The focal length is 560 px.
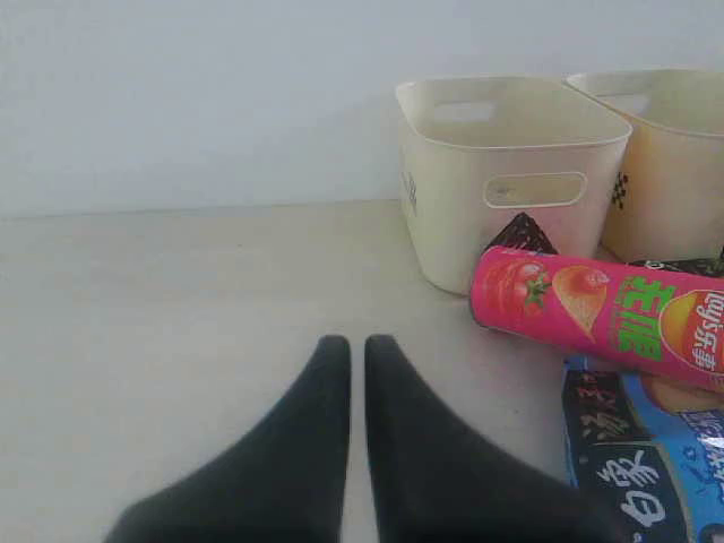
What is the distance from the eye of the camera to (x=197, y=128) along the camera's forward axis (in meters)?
0.603

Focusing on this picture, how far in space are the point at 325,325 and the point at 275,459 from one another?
39.3 centimetres

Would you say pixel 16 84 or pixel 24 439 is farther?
pixel 16 84

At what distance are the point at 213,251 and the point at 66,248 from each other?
0.515 ft

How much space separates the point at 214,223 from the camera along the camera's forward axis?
25.01 inches

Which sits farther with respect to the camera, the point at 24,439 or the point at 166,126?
the point at 166,126

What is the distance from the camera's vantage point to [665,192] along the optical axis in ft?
1.509

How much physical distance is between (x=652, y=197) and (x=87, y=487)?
0.465 m

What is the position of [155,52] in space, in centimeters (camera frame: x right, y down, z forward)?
(-20.3, -19.3, 56.0)

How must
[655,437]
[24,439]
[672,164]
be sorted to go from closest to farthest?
1. [655,437]
2. [24,439]
3. [672,164]

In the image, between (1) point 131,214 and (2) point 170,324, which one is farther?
(1) point 131,214

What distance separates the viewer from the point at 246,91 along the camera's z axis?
23.07 inches

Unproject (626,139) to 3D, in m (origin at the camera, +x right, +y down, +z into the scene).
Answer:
(0.194, -0.078, 0.408)

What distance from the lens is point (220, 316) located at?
473 millimetres

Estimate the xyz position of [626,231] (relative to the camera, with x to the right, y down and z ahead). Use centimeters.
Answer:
(24.3, -1.4, 51.2)

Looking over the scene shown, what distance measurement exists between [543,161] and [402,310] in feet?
0.551

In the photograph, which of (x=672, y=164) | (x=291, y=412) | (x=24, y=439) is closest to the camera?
(x=291, y=412)

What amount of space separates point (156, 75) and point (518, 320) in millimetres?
435

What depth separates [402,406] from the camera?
0.084 metres

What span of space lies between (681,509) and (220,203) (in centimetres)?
53.2

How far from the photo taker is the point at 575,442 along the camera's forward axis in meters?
0.306

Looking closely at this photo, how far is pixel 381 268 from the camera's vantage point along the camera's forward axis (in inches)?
21.21

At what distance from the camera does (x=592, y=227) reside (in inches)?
17.53
